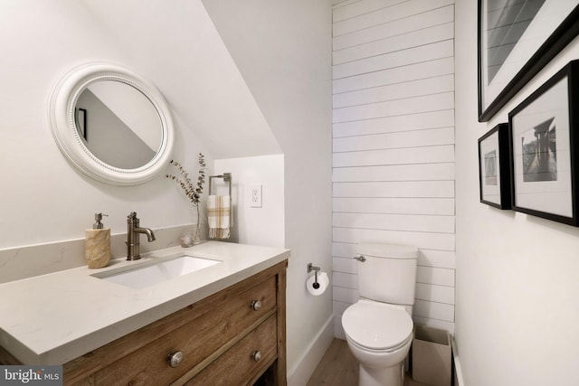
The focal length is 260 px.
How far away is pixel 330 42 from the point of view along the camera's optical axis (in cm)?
222

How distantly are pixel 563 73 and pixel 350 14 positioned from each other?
85.9 inches

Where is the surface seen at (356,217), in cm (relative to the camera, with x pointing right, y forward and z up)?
(56, 213, -20)

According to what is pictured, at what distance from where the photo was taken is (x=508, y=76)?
0.71 metres

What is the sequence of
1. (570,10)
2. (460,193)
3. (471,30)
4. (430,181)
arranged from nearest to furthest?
(570,10) < (471,30) < (460,193) < (430,181)

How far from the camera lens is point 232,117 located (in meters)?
1.37

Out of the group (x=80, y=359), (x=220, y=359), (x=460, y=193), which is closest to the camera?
(x=80, y=359)

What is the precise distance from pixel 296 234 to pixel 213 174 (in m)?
0.66

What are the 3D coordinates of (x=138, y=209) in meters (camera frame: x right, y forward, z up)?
(-0.73, 1.24, -0.08)

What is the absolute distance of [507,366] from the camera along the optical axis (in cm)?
72

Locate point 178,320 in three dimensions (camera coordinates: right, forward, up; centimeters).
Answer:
(-32, 74, -36)

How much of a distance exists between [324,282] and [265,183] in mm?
789

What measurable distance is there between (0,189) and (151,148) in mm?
563

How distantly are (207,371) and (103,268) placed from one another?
58 centimetres

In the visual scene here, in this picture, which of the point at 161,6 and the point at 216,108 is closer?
the point at 161,6

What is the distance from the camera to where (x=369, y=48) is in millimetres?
2104

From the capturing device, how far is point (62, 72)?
101cm

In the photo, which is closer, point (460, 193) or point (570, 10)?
point (570, 10)

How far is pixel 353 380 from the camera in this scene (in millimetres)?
1723

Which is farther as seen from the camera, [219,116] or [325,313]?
[325,313]

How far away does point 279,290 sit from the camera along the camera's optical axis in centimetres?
122

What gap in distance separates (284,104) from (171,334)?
1221 mm

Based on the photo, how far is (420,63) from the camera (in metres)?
1.94
